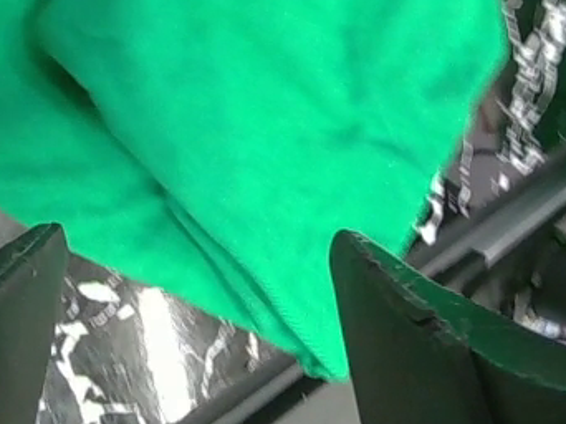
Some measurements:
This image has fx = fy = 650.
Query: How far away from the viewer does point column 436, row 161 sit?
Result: 302 millimeters
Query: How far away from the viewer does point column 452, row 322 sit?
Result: 97 millimeters
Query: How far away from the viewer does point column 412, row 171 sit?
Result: 290 millimeters
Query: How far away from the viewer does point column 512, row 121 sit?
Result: 415 millimeters
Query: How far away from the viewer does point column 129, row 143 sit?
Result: 176 millimeters
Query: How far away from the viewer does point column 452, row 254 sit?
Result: 413 millimeters
